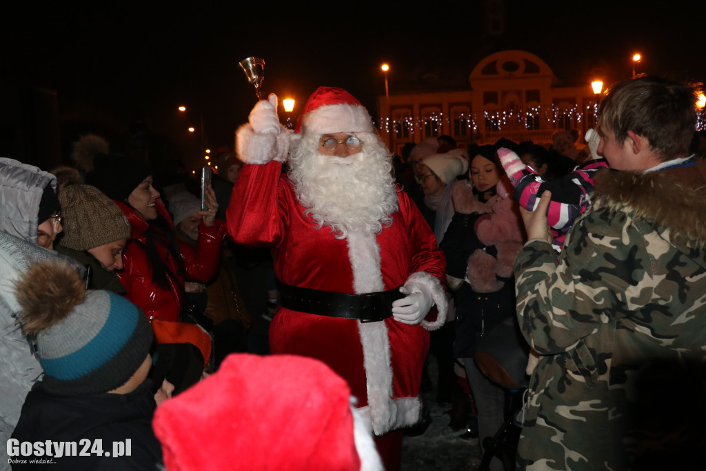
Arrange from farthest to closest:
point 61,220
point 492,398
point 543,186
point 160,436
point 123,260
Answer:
point 492,398, point 123,260, point 61,220, point 543,186, point 160,436

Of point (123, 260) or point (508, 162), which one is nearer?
point (508, 162)

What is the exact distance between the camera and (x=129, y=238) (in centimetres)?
330

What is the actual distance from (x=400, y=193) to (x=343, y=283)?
2.56 feet

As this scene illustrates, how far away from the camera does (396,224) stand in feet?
10.6

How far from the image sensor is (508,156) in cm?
232

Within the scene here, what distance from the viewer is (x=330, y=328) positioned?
9.70 ft

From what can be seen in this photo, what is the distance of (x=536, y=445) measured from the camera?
2.07m

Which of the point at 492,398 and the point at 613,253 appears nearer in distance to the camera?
the point at 613,253

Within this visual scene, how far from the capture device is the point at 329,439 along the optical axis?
101 cm

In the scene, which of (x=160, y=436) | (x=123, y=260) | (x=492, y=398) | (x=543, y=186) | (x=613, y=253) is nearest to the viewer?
(x=160, y=436)

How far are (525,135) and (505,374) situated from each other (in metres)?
38.4

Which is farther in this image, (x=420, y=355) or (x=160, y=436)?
(x=420, y=355)

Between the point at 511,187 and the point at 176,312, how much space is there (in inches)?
93.0

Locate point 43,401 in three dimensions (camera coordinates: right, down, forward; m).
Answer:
(-0.94, 0.51, 1.70)

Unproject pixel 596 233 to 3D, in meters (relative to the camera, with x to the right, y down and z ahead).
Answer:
(0.80, -0.01, 1.84)

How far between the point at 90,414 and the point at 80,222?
1515mm

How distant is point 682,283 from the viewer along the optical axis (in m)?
1.78

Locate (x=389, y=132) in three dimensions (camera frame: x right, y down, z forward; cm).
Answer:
(269, -765, 4144)

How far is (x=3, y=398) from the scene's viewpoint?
80.7 inches

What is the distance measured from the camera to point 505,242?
3.87 meters

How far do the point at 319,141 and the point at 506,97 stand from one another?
42.5 meters

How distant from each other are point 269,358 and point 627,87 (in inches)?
63.9
